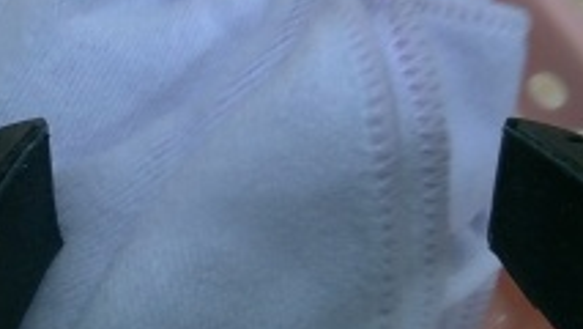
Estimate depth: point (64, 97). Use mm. 139 mm
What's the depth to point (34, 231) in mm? 87 mm
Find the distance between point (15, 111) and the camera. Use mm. 138 mm
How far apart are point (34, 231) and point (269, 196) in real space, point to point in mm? 38 mm
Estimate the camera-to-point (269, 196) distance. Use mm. 100 mm
